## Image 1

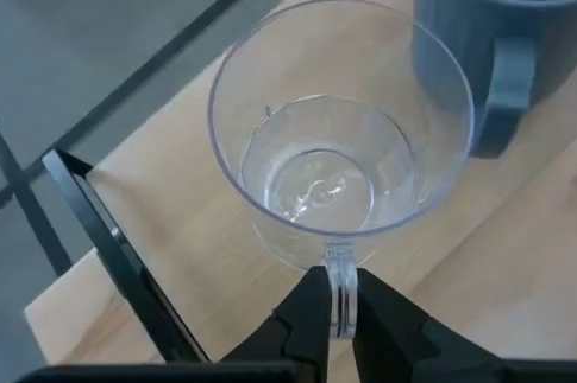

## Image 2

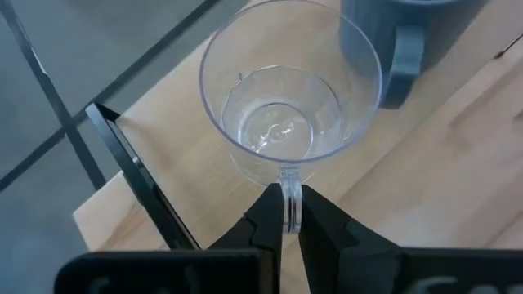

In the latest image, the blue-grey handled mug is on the right.
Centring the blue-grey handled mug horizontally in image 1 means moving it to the left.
